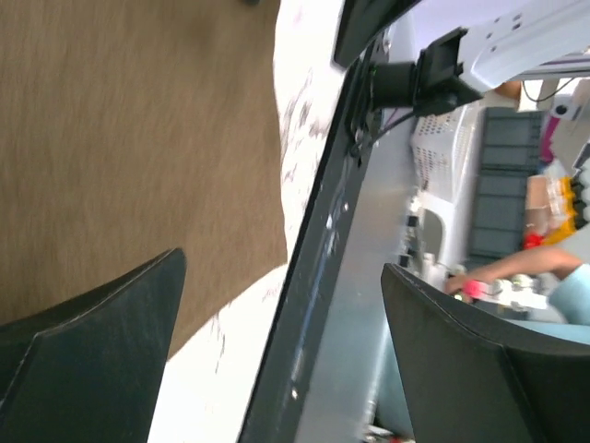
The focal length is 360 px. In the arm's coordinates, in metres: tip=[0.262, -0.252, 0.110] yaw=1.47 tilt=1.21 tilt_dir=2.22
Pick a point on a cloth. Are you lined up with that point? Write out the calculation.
Cloth: pixel (140, 147)
Going straight down, the gripper lands at: (132, 247)
Error right in the image: about 0.009 m
Error up in the image: about 0.052 m
Image right, in the arm's axes = (cos(yaw), sin(yaw)) = (cos(1.47), sin(1.47)) = (0.101, 0.995)
Image up, in the arm's axes = (-sin(yaw), cos(yaw)) = (-0.995, 0.101)
Move = error right * image right + error up * image up = 0.009 * (0.101, 0.995) + 0.052 * (-0.995, 0.101) = (-0.051, 0.014) m
New position = tip + move = (0.262, -0.252) + (-0.051, 0.014) = (0.211, -0.238) m
Distance to move = sqrt((-0.051)^2 + 0.014^2) = 0.053 m
Lined up (within 0.02 m)? 0.053 >= 0.02, so no
